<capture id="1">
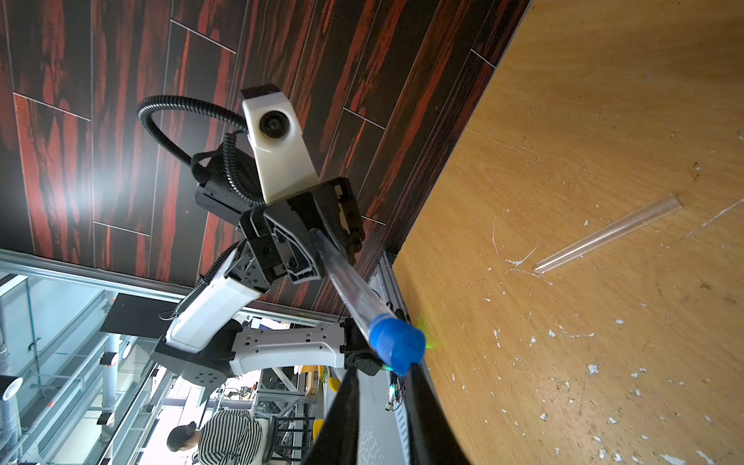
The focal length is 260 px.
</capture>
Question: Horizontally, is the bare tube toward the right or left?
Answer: right

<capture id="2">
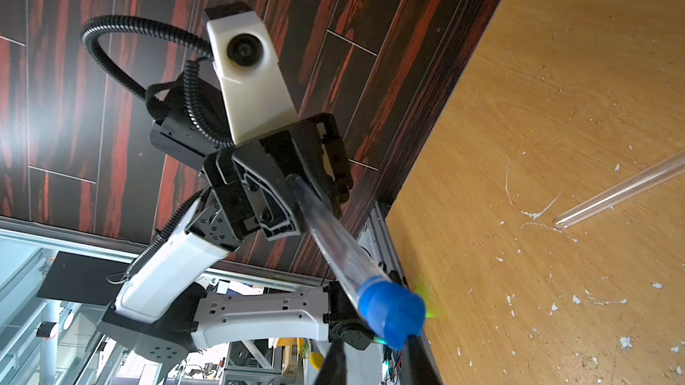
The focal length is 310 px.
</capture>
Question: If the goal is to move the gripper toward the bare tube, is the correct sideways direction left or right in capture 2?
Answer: right

